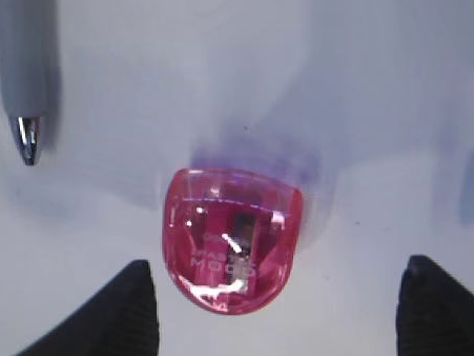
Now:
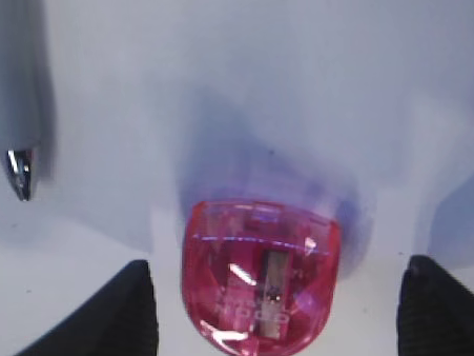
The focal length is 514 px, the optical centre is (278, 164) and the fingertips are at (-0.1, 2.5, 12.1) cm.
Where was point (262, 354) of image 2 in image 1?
[232, 307]
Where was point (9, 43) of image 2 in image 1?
[26, 24]
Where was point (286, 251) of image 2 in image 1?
[255, 212]
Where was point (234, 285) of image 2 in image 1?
[208, 240]
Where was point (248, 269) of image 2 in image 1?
[221, 227]
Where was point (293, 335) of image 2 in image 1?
[260, 289]
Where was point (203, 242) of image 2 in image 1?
[182, 203]
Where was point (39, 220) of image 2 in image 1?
[42, 187]
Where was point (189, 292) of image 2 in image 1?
[169, 248]
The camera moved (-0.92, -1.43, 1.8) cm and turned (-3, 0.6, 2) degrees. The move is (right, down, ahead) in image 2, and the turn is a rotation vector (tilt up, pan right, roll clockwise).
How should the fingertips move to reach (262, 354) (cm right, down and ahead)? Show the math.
Same point in image 1: (232, 307)
Lens distortion: small
Corrected for the turn = (232, 307) rotated by (3, -0.6, -2) degrees = (232, 280)
Disparity in y = 280 - 354 = -74 px
Pixels from centre = 280 - 164 = 116 px
Depth = (focal length · move down - pixels from centre · move ahead) / disparity = (514 · (-1.43) - 116 · 1.8) / (-74) = (-735.02 - 208.8) / (-74) = -943.82 / (-74) = 12.8 cm
Right of the camera = (x - centre x) · depth / focal length = (262 - 278) · 12.8 / 514 = -0.4 cm
Down from the camera = (y - centre y) · depth / focal length = (354 - 164) · 12.8 / 514 = 4.7 cm
Offset = (right, down, depth) - fingertips = (-0.4, 4.7, 12.8) - (-0.1, 2.5, 12.1) = (-0.3, 2.2, 0.7) cm
Would closing now pinch that exact spot? no
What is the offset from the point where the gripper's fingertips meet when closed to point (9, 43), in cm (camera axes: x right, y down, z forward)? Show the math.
Same point in image 1: (26, 24)
Lens distortion: small
Corrected for the turn = (26, 24) rotated by (3, -0.6, -2) degrees = (10, 3)
Disparity in y = 3 - 43 = -40 px
Pixels from centre = 3 - 164 = -161 px
Depth = (focal length · move down - pixels from centre · move ahead) / disparity = (514 · (-1.43) - (-161) · 1.8) / (-40) = (-735.02 - (-289.8)) / (-40) = -445.22 / (-40) = 11.1 cm
Right of the camera = (x - centre x) · depth / focal length = (9 - 278) · 11.1 / 514 = -5.8 cm
Down from the camera = (y - centre y) · depth / focal length = (43 - 164) · 11.1 / 514 = -2.6 cm
Offset = (right, down, depth) - fingertips = (-5.8, -2.6, 11.1) - (-0.1, 2.5, 12.1) = (-5.7, -5.1, -1.0) cm
Would closing now pinch that exact spot? no
